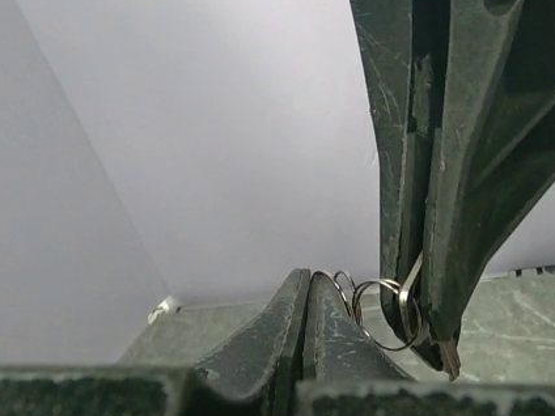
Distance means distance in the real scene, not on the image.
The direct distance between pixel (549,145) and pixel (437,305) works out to 2.7 in.
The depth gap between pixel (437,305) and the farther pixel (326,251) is 28.9 in.
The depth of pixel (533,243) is 28.8 in.
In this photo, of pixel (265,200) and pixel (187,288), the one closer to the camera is pixel (265,200).
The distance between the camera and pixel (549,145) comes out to 5.8 in.
